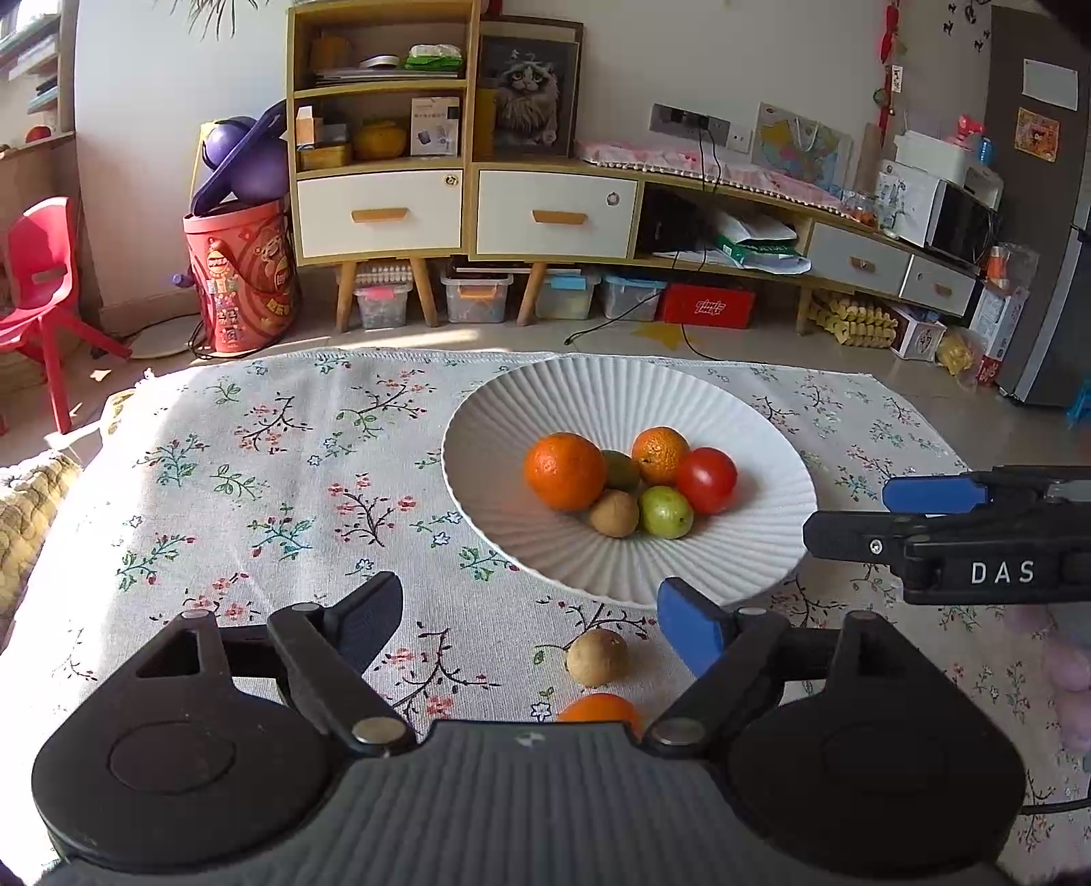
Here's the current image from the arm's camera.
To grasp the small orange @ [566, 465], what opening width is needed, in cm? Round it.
4 cm
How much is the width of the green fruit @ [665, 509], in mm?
28 mm
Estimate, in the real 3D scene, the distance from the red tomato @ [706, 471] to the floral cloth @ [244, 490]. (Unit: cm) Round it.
26 cm
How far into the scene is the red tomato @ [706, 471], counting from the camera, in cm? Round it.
26 cm
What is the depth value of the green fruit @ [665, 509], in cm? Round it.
25 cm
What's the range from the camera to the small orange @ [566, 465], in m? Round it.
0.24 m
